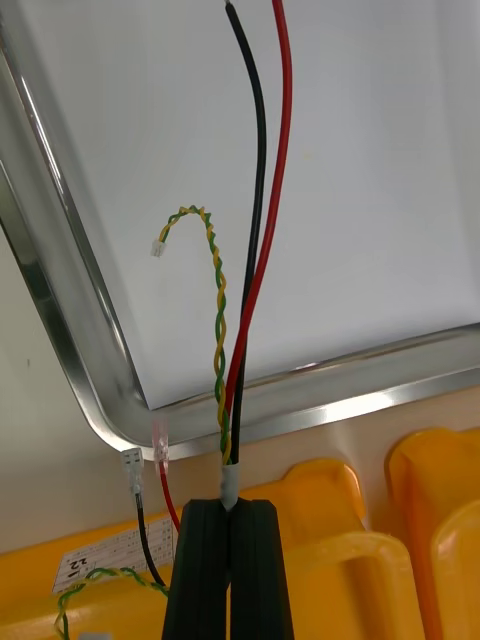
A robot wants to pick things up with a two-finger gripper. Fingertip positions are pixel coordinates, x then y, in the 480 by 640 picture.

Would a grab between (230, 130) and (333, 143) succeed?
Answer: Yes

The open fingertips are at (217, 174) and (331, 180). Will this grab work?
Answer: Yes

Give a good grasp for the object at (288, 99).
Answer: [[254, 146], [303, 150]]

